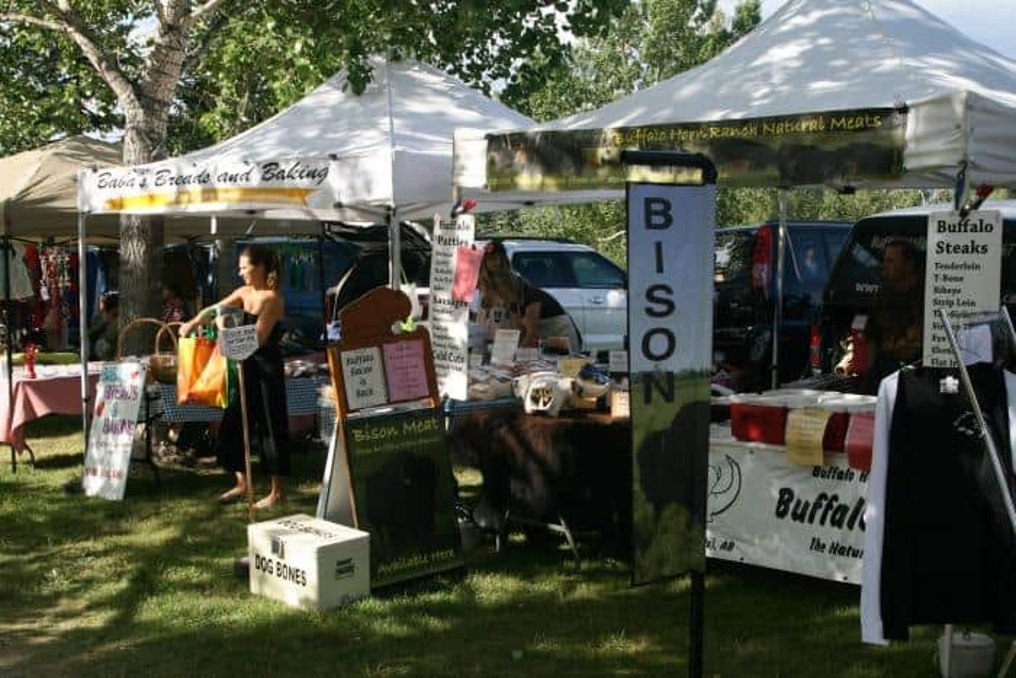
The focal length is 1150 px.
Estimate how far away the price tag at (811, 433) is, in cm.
550.4
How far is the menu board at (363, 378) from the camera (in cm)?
593.0
